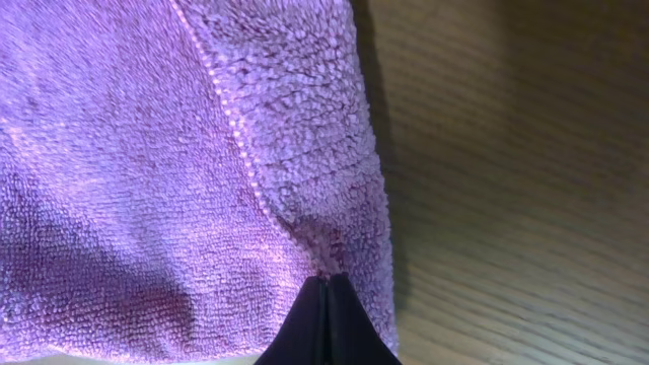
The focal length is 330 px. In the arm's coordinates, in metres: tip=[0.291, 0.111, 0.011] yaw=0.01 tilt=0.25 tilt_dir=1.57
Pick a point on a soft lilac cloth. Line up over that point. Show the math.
Soft lilac cloth: pixel (193, 194)
Going straight down, the gripper lands at: (321, 272)
Error right in the picture ≈ -0.041 m
Error up in the picture ≈ 0.028 m
Picture right, in the arm's axes = (cos(yaw), sin(yaw)) = (cos(0.01), sin(0.01)) = (1.000, 0.010)
Picture up, in the arm's axes = (-sin(yaw), cos(yaw)) = (-0.010, 1.000)
Move = error right × picture right + error up × picture up = -0.041 × (1.000, 0.010) + 0.028 × (-0.010, 1.000) = (-0.041, 0.028) m
Target = tip + move = (0.291, 0.111) + (-0.041, 0.028) = (0.250, 0.139) m
Distance to move = √((-0.041)² + 0.028²) = 0.050 m
Lined up to begin with (within 0.02 m)? 0.050 ≥ 0.02, so no
